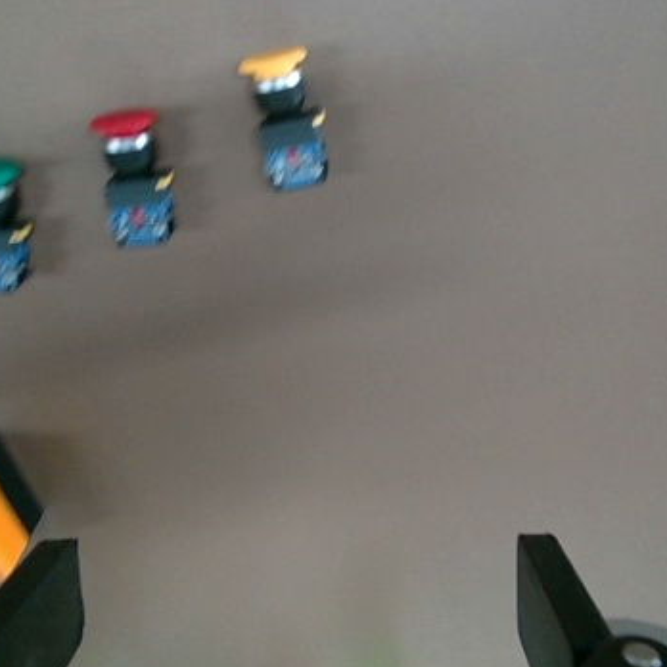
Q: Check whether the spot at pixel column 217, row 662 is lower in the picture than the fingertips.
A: Yes.
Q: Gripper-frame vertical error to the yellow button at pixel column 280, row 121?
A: 120 mm up.
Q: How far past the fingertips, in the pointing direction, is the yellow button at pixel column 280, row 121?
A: 287 mm forward.
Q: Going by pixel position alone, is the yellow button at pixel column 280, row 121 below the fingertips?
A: No.
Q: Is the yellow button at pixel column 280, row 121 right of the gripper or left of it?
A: Left.
